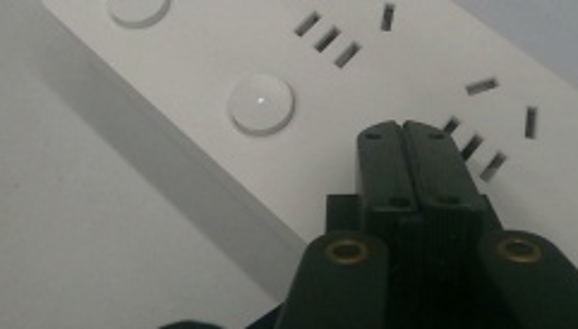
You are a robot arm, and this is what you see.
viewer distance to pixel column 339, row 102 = 0.116 m
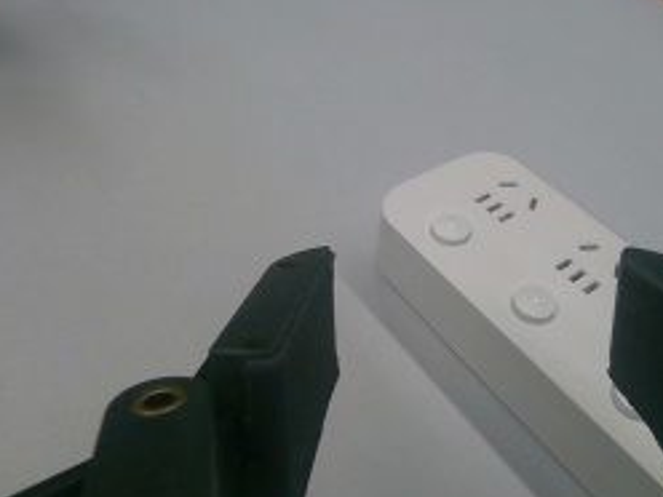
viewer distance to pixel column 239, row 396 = 0.070 m
